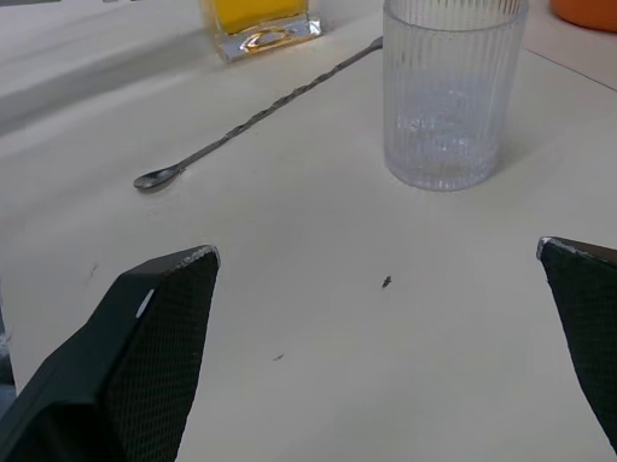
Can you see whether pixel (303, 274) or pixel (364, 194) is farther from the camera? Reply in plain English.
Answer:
The more distant is pixel (364, 194).
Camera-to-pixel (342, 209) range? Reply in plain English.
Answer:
Around 26.7 centimetres.
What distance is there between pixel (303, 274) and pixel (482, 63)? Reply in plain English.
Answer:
13.2 centimetres
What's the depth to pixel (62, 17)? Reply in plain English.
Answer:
I'd estimate 48.4 centimetres.
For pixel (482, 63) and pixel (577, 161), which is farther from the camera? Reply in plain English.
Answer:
Pixel (577, 161) is more distant.
